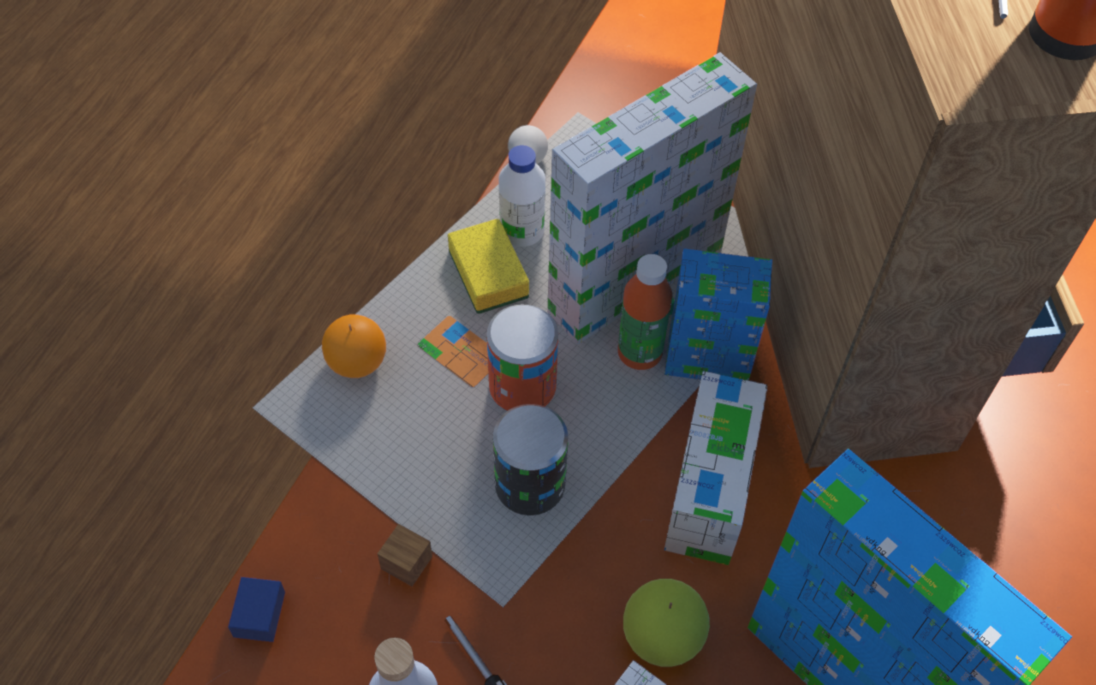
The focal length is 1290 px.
[request] what is distance of the can seen at (x=530, y=459) to the camera
A rough figure will do.
[reply] Roughly 125 centimetres.
[request] what is distance of the box seen at (x=717, y=468) to the camera
A rough figure will do.
[reply] Roughly 126 centimetres.
[request] what is distance of the cube seen at (x=405, y=555) to the camera
A rough figure will do.
[reply] Roughly 127 centimetres.
[request] what is distance of the spot at (x=740, y=425) to the camera
A rough figure will do.
[reply] Roughly 129 centimetres.
